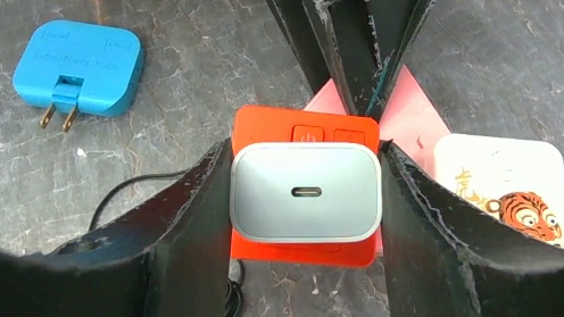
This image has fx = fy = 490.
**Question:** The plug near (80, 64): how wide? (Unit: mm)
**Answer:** Approximately 67 mm

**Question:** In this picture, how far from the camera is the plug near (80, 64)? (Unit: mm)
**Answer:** Approximately 288 mm

